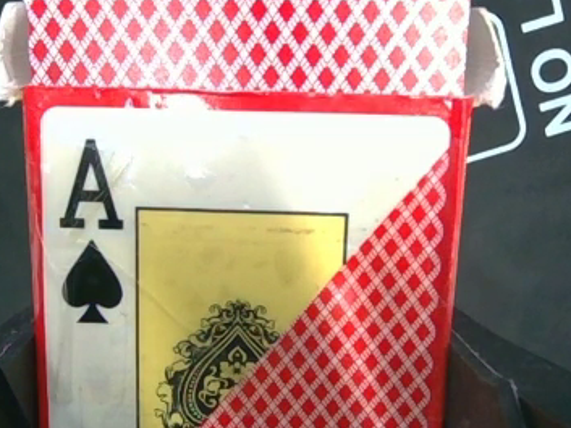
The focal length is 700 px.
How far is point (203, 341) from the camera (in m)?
0.105
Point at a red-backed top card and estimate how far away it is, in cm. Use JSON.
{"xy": [248, 109], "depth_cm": 10.0}
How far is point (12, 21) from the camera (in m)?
0.103
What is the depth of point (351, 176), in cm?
10.1
